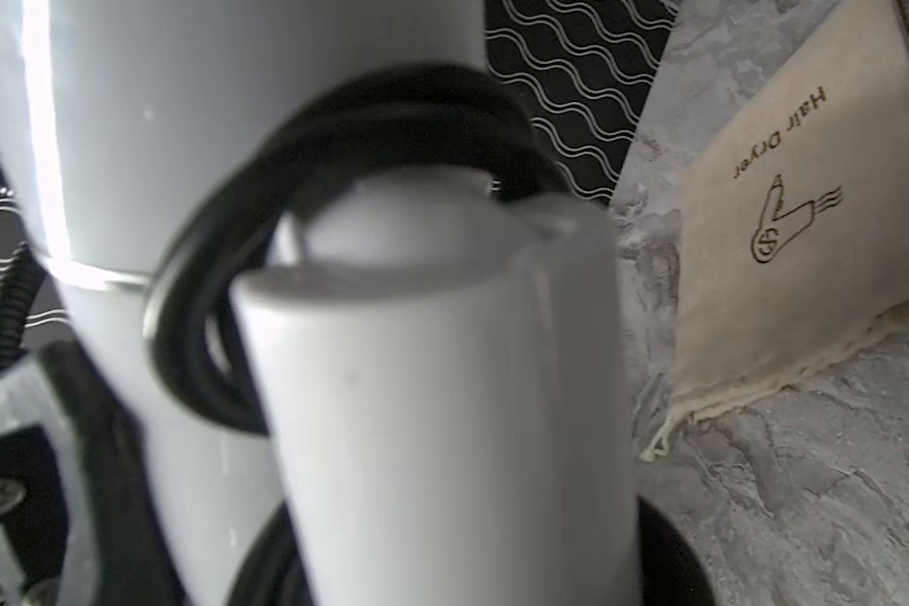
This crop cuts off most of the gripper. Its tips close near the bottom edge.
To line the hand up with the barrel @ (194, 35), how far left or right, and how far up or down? Translate 1.4 inches to the left and 3.2 inches up.
